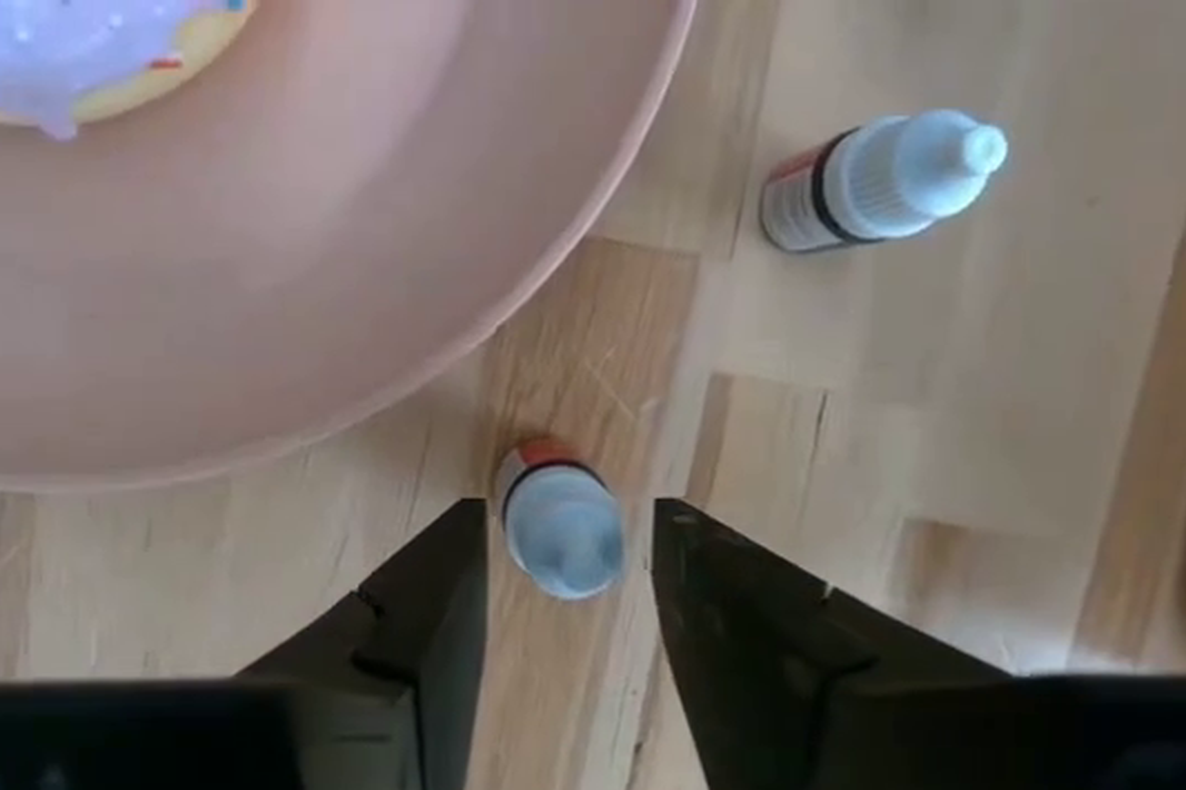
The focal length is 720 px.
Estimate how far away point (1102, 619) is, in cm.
15.1
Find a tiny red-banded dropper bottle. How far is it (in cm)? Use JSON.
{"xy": [559, 528], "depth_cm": 10.0}
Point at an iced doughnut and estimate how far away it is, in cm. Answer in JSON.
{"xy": [50, 54], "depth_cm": 9.5}
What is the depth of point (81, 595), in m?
0.135
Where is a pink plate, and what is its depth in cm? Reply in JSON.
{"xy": [519, 290], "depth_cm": 10.7}
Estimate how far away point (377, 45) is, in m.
0.123
